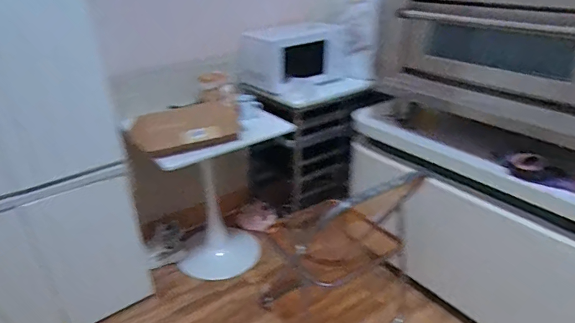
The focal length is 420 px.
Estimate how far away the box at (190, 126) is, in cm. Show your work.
Edges: (129, 141), (238, 118)
Actual span ≈ 42.8 cm
Span in the image = √((238 − 129)² + (141 − 118)²) = 111 px
Depth = focal length × actual span / span in the image = 420 × 42.8 / 111 = 161.9 cm
